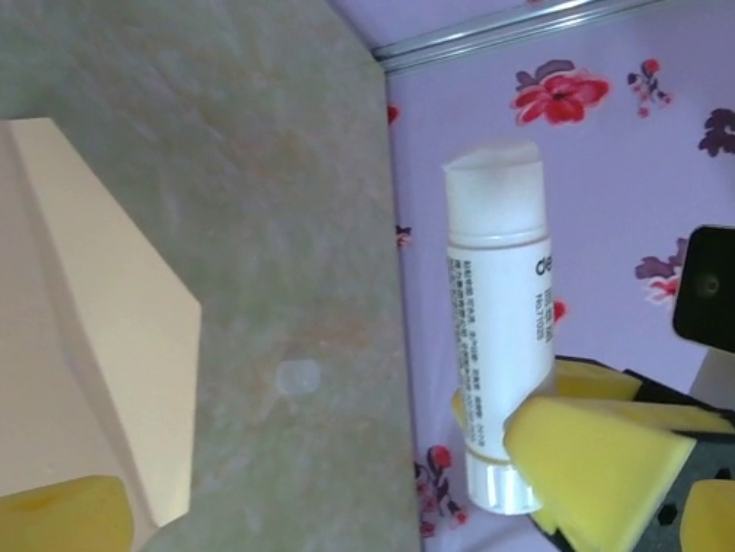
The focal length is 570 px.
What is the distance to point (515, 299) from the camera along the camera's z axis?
0.130 metres

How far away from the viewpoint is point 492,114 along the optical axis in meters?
0.745

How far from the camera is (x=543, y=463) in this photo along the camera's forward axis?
13.2 cm

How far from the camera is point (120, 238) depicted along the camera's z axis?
1.040 feet

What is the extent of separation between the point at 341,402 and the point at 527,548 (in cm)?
32.9

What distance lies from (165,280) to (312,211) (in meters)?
0.231

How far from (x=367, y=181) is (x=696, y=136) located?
38.6cm

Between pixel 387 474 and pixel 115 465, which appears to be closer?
pixel 115 465

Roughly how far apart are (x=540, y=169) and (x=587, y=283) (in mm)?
592

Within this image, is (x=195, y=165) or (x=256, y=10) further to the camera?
(x=256, y=10)

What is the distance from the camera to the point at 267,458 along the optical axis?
41.8cm

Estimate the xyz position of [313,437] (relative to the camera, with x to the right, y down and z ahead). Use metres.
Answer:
(-0.045, 0.136, 0.482)

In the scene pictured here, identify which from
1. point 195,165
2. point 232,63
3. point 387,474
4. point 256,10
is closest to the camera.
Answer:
point 195,165

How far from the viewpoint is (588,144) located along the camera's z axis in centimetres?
69.3

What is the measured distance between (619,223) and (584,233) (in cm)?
4.2

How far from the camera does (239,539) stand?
1.235 feet

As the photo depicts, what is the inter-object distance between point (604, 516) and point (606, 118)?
25.91 inches

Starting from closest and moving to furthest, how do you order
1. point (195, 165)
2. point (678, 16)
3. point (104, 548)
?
point (104, 548) < point (195, 165) < point (678, 16)

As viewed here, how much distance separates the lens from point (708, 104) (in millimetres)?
643

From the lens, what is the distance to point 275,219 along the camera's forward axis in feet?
1.547

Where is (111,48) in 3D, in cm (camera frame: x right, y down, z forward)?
(-14.5, -12.9, 33.5)

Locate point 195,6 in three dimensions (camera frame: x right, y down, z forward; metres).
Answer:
(-0.120, -0.188, 0.410)

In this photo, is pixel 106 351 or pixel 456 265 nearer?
pixel 456 265
